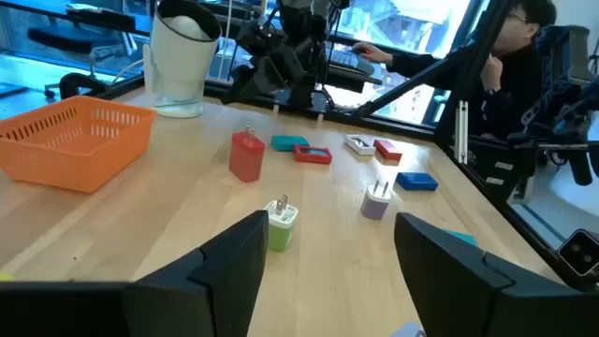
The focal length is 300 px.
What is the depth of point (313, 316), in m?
0.254
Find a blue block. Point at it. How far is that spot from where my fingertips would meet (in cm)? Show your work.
Where the fingertips would meet: at (330, 224), depth ≈ 11.0 cm
Blue block: at (284, 143), depth ≈ 53.1 cm
Ahead = object depth - fingertip depth = 53.1 - 11.0 = 42.1 cm
Right of the fingertips ≈ -4.2 cm
Down from the fingertips ≈ -6.8 cm
Total distance = sqrt(ahead^2 + right^2 + down^2) = sqrt(42.1^2 + (-4.2)^2 + (-6.8)^2) = 42.9 cm
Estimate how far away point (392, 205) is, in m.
0.445
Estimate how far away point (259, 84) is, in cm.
50.5
